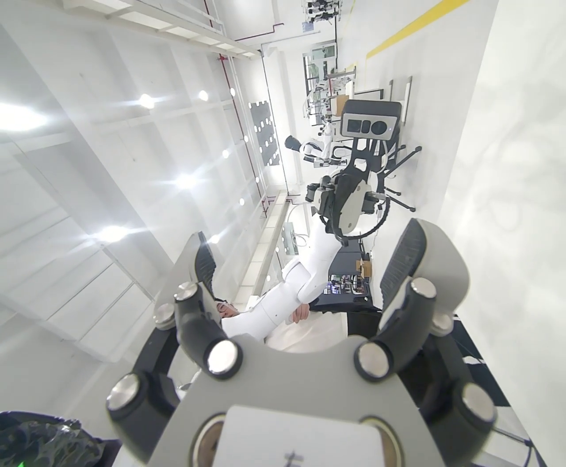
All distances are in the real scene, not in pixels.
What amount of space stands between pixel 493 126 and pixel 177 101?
18.464 ft

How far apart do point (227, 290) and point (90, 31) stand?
559.3cm

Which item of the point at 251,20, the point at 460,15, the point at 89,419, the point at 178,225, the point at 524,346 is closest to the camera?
the point at 524,346

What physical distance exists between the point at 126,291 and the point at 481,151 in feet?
15.397

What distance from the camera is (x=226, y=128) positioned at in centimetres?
581.9

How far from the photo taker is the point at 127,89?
3477 millimetres

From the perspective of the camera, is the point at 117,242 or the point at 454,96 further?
the point at 117,242

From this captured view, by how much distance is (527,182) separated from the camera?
0.249m

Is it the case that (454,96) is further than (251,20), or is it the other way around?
(251,20)

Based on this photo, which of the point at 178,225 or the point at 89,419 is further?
the point at 178,225

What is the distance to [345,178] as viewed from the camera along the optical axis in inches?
7.61

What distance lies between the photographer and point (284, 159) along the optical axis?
6.901 m

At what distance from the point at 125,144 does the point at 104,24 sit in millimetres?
1910

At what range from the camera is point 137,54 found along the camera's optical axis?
12.062 ft

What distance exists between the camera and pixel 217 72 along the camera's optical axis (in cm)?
574.2

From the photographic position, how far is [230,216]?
5749mm

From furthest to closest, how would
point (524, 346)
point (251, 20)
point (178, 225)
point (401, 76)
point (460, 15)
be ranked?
1. point (251, 20)
2. point (178, 225)
3. point (401, 76)
4. point (460, 15)
5. point (524, 346)

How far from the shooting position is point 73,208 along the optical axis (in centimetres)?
284.5

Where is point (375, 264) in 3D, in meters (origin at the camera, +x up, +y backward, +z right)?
(-0.979, -4.201, 1.605)

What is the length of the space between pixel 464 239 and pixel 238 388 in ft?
1.516

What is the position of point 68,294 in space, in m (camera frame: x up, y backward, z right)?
(-1.059, -2.745, -3.229)

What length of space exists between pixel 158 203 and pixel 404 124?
4391 mm

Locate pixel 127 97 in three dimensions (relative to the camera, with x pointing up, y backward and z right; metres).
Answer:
(2.126, -3.482, -3.045)
